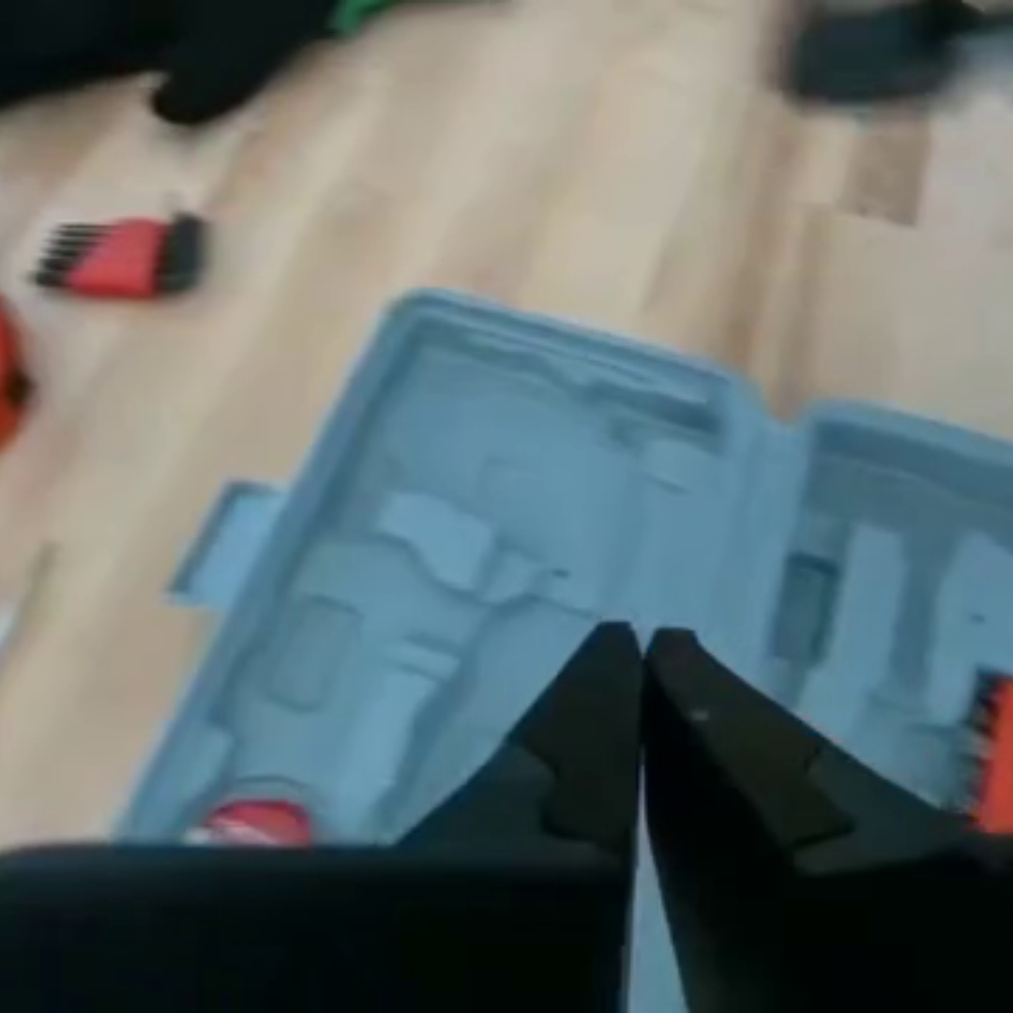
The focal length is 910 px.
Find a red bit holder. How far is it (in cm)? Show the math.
Pixel: (136, 257)
Edge pixels: (39, 266), (205, 253)
Apparent span = √((205 - 39)² + (266 - 253)²) = 167 px
Physical span ≈ 6.1 cm
Depth = focal length · physical span / apparent span = 910 · 6.1 / 167 = 33.2 cm
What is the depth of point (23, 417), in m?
0.303
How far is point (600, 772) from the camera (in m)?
0.068
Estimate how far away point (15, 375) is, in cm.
29.9
